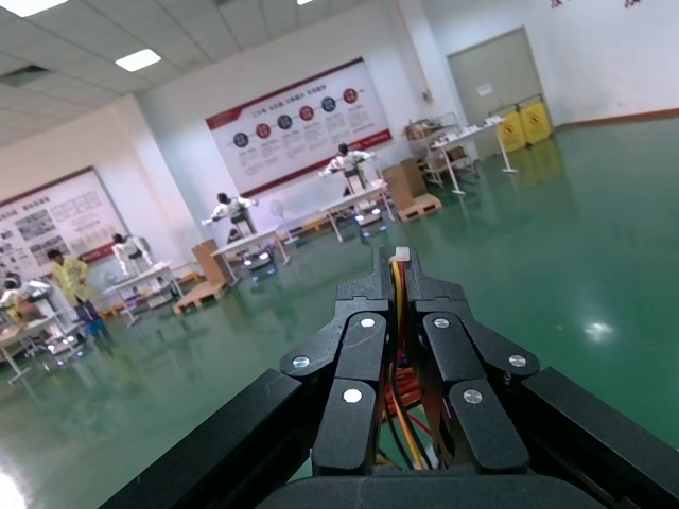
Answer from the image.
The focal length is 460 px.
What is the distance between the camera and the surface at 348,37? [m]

7.78

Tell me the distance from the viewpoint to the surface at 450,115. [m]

7.85

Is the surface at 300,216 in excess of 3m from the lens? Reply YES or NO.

YES.

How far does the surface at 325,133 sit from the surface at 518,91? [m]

3.45

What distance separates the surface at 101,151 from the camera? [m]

7.55

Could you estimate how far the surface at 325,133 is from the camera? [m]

7.95

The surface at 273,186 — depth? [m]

7.94

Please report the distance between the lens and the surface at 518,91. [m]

7.92

